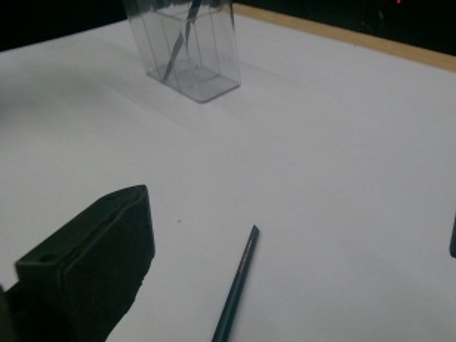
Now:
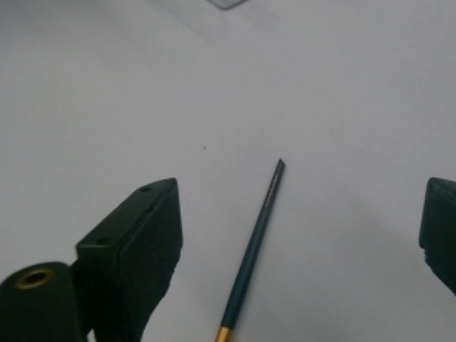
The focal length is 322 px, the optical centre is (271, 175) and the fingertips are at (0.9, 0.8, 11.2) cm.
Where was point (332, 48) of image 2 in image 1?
[302, 127]
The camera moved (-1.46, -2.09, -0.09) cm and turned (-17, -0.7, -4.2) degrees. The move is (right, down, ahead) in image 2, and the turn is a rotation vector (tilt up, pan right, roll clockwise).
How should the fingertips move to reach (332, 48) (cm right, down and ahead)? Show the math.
Same point in image 1: (302, 127)
Lens distortion: small
Without the rotation = (302, 127) rotated by (17, 0.7, 4.2) degrees = (317, 24)
Shift in y = 24 - 48 = -24 px
Pixels from centre = 24 - 175 = -151 px
Depth = (focal length * move down - pixels from centre * move ahead) / shift = (322 * (-2.09) - (-151) * (-0.09)) / (-24) = (-672.98 - 13.59) / (-24) = -686.57 / (-24) = 28.6 cm
Right of the camera = (x - centre x) * depth / focal length = (332 - 271) * 28.6 / 322 = 5.4 cm
Down from the camera = (y - centre y) * depth / focal length = (48 - 175) * 28.6 / 322 = -11.3 cm
From the fingertips = (right, down, depth) - fingertips = (5.4, -11.3, 28.6) - (0.9, 0.8, 11.2) = (4.5, -12.1, 17.4) cm
If I closed now, would that point be between the fingertips? no
